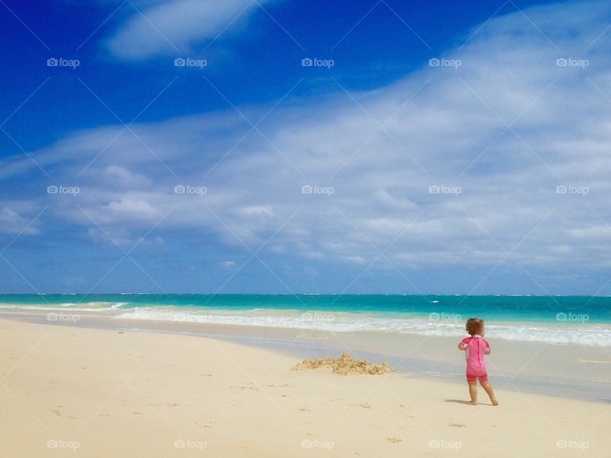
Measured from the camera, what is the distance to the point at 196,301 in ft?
260

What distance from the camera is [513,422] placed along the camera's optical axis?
22.9 ft

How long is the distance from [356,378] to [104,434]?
560 centimetres

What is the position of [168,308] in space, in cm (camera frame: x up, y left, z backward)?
(-701, 1199, -4725)

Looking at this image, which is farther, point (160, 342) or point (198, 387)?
point (160, 342)

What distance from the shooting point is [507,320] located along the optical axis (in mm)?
34000

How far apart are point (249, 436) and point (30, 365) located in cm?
620

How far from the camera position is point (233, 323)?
1150 inches

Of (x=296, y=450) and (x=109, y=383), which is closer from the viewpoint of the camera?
(x=296, y=450)

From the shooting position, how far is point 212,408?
23.1ft

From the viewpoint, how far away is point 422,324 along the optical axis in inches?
1051

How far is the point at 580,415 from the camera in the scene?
24.5 feet

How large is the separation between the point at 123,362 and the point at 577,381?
9.10m

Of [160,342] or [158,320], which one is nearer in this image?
[160,342]

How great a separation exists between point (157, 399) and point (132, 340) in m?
9.70

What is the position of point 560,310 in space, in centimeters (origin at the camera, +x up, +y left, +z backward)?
(-723, -2272, -4797)

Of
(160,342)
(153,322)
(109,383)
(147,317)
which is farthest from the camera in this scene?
(147,317)

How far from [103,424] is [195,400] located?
1.73m

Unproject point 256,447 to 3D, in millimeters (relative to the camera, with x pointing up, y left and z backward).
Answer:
(-2208, 498, -5434)

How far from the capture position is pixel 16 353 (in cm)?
1162

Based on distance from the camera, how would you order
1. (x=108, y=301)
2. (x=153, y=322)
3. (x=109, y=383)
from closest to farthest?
1. (x=109, y=383)
2. (x=153, y=322)
3. (x=108, y=301)

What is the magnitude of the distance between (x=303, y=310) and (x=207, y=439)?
39264 mm

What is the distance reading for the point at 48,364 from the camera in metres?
10.3
